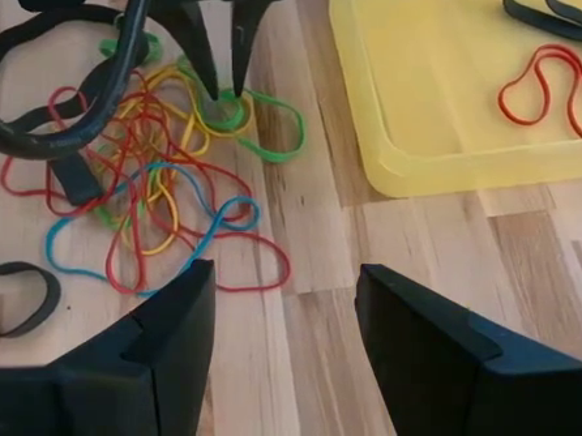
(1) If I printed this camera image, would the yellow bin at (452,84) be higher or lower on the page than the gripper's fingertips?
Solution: higher
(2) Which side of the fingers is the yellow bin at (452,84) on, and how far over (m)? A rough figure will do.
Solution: right 0.13m
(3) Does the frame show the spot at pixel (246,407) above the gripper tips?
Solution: no
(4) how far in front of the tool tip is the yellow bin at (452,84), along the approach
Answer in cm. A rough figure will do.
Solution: 21cm
